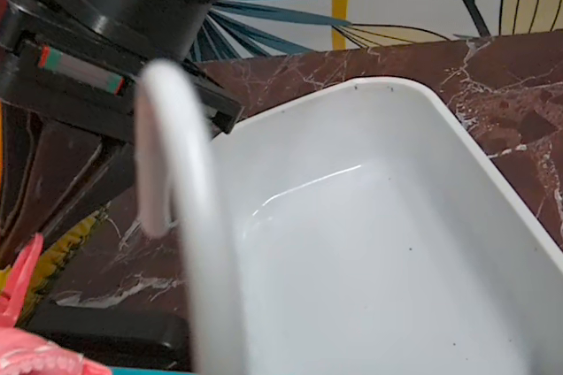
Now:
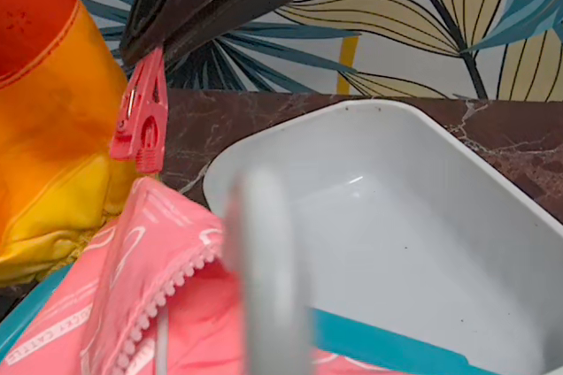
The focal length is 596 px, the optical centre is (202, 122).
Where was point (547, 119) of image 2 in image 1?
[554, 50]
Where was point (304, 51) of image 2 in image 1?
[295, 10]
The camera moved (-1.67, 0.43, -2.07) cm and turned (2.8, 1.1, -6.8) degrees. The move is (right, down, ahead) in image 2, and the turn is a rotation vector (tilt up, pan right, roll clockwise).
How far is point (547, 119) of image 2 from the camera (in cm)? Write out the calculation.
Match in image 1: (554, 50)
Lens distortion: small
With the camera's turn undone = (554, 50) rotated by (-2.8, -1.1, 6.8) degrees = (542, 121)
Disparity in x = 542 - 547 = -5 px, too small to triangulate
Depth by eye ≈ 49.6 cm
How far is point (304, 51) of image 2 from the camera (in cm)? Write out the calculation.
Match in image 1: (295, 10)
Lens distortion: small, but non-square pixels can throw off triangulation
Depth by eye ≈ 68.2 cm
